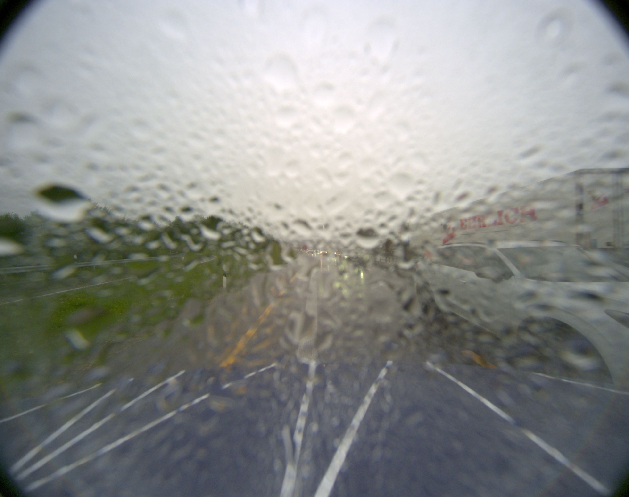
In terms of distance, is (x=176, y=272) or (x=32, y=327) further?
(x=176, y=272)

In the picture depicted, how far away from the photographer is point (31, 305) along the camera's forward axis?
642 centimetres

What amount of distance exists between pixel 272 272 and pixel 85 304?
10.2 metres

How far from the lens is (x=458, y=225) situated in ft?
44.7

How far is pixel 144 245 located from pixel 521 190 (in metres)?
42.2

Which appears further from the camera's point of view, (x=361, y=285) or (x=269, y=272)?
(x=269, y=272)

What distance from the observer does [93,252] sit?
2262 cm

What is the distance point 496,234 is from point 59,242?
3314 centimetres

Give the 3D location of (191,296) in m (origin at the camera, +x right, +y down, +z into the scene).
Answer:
(-4.02, 1.47, 7.16)

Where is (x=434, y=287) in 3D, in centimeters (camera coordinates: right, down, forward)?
(235, 72, 437)

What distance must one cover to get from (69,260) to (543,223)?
107ft

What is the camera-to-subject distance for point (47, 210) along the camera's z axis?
2204 cm

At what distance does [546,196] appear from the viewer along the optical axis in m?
8.41

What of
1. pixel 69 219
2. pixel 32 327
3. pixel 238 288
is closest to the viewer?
pixel 32 327

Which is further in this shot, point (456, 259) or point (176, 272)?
point (176, 272)

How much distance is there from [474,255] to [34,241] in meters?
28.6

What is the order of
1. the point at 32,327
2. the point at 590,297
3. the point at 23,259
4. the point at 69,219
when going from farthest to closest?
1. the point at 69,219
2. the point at 23,259
3. the point at 32,327
4. the point at 590,297

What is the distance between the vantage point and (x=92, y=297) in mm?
7993

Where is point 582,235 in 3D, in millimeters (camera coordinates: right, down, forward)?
(8847, -513, 7318)

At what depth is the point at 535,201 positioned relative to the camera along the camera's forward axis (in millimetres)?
8868

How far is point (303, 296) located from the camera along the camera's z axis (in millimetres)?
7771

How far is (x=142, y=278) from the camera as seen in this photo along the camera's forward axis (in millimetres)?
12454

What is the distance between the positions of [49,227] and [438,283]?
29.5 metres
